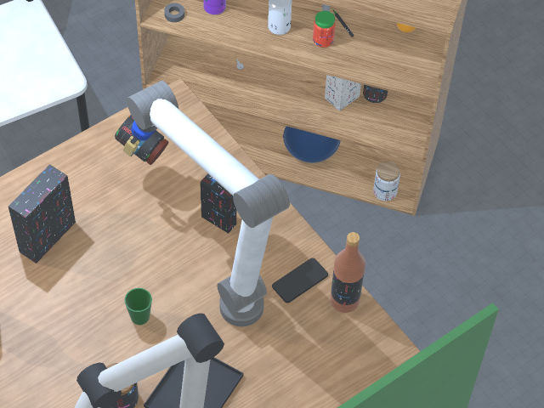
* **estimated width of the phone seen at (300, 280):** 6 cm.
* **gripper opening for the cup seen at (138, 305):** 6 cm.
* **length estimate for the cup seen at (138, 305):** 9 cm.
